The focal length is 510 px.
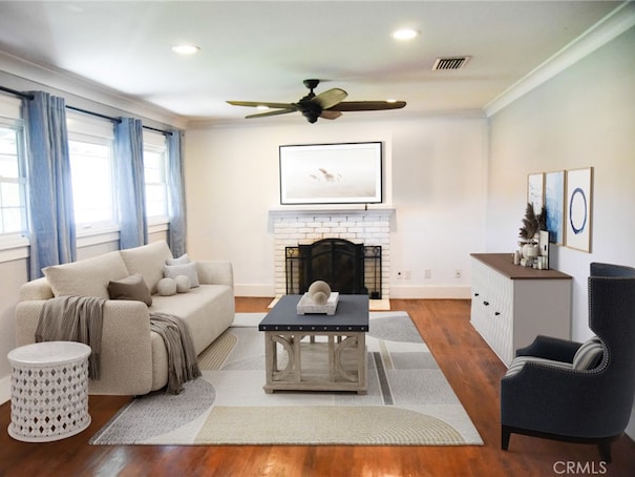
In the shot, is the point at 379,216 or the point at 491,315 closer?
the point at 491,315

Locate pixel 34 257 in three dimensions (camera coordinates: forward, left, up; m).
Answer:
(3.79, 2.12, -0.15)

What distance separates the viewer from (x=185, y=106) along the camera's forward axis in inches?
222

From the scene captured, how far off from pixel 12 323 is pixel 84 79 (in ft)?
6.73

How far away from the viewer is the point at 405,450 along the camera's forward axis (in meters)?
2.71

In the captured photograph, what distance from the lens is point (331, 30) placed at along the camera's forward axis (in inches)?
121

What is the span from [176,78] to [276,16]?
1.77 m

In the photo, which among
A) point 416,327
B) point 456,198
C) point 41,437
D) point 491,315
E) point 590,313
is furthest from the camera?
point 456,198

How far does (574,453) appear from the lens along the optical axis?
2.67 meters

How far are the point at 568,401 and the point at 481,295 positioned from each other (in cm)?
229

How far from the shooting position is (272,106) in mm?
4133

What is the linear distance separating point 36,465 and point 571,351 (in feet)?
9.57

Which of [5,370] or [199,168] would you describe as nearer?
[5,370]

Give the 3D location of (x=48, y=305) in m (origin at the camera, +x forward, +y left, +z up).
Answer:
(3.34, 1.77, -0.44)

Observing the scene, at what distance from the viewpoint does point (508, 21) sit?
9.74 ft

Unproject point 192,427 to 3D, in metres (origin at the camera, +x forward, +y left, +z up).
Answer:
(2.99, 0.74, -1.11)

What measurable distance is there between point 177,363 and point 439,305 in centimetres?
362

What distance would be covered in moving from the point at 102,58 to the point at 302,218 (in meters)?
3.43

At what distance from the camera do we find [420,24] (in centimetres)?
300

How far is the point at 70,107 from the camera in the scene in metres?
4.33

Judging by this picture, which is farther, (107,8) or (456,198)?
(456,198)

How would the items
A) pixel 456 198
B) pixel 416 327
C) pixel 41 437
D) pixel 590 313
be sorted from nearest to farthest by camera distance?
pixel 590 313
pixel 41 437
pixel 416 327
pixel 456 198

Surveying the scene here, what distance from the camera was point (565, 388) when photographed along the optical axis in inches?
98.1
